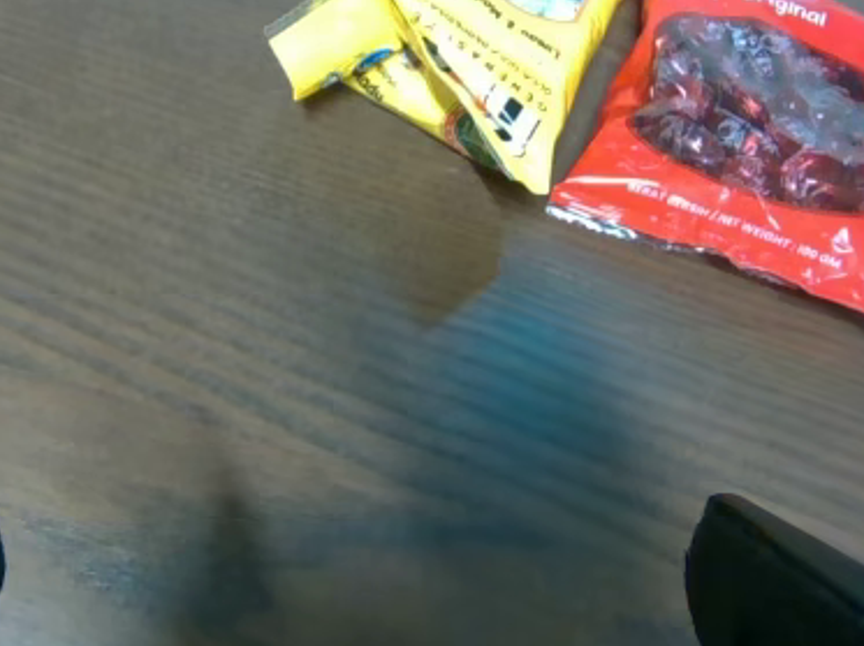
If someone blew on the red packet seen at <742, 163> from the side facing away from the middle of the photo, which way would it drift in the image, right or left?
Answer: Left.
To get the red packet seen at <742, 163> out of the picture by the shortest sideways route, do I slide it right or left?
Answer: Right.
